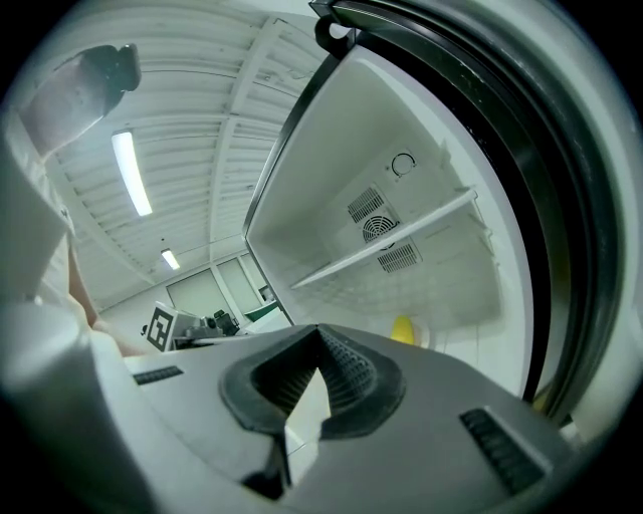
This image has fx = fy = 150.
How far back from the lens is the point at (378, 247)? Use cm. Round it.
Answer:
17 centimeters.
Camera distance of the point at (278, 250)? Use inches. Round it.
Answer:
15 inches.
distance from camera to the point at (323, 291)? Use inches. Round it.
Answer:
16 inches.
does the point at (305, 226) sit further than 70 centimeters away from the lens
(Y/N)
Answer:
N.
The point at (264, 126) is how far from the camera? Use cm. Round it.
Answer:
161 centimeters.
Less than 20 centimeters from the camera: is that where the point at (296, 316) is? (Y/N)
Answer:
N.
